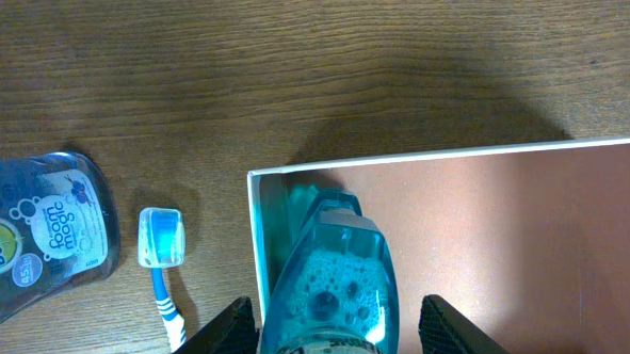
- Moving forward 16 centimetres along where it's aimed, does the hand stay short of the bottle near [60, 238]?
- no
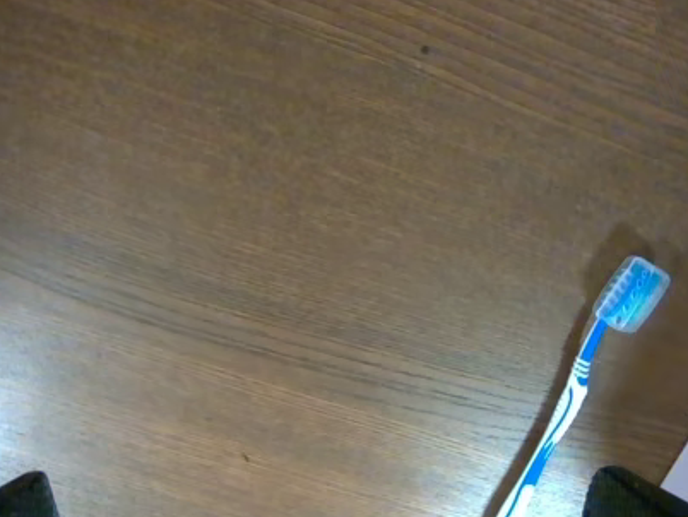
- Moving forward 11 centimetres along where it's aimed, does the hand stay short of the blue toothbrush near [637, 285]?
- yes
